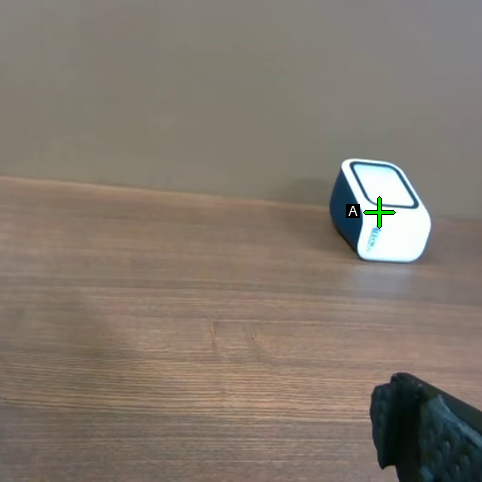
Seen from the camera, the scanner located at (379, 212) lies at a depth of 50.3 centimeters.
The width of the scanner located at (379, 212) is 11.6 centimeters.
